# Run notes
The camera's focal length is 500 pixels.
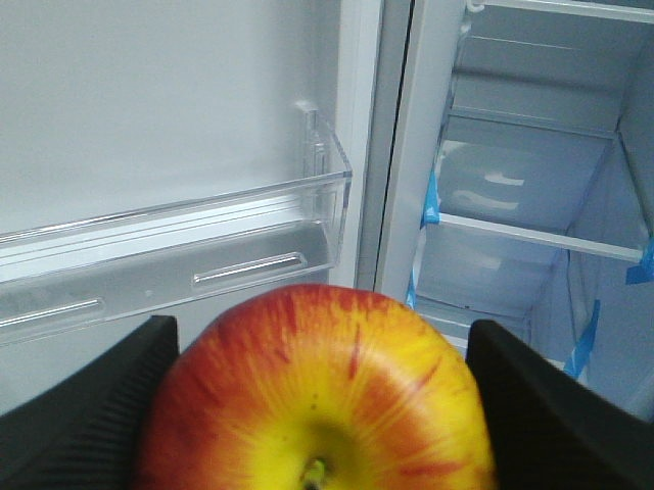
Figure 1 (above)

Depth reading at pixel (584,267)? around 90.3 centimeters
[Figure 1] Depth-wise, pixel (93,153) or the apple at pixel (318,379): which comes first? the apple at pixel (318,379)
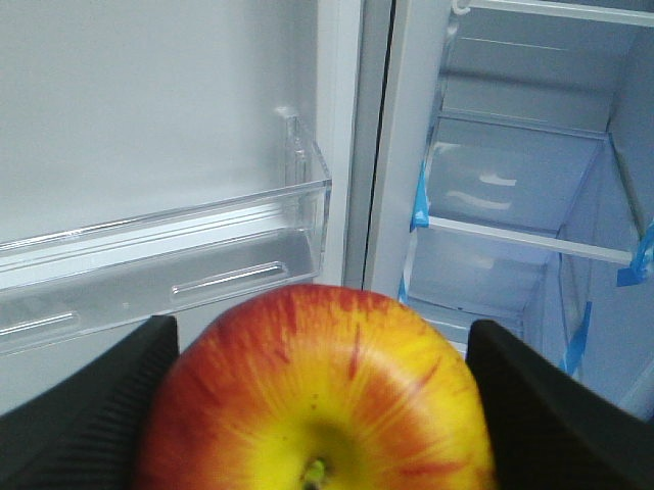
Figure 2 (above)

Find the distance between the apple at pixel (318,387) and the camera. around 9.2 centimeters
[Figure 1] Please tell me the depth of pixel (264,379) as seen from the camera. around 9.1 centimeters
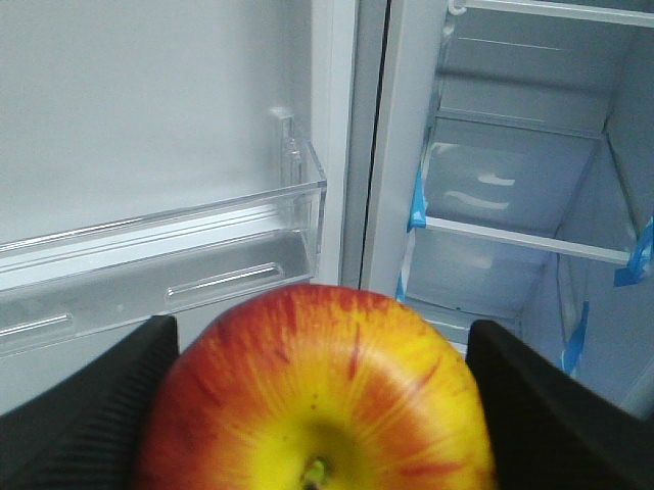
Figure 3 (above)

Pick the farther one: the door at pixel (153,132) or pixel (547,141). pixel (547,141)
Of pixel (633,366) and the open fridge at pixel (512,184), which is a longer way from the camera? the open fridge at pixel (512,184)
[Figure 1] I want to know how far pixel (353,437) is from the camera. around 9.2 centimeters
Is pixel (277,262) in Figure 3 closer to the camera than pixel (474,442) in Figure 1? no
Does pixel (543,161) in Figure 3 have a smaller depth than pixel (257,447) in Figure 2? no
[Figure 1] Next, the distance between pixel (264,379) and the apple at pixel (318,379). around 1.0 centimeters
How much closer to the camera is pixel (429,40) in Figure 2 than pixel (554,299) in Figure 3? 47.6 centimeters
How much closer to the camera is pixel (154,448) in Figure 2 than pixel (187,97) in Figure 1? 24.1 centimeters
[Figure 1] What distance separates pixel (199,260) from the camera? around 36.0 centimeters
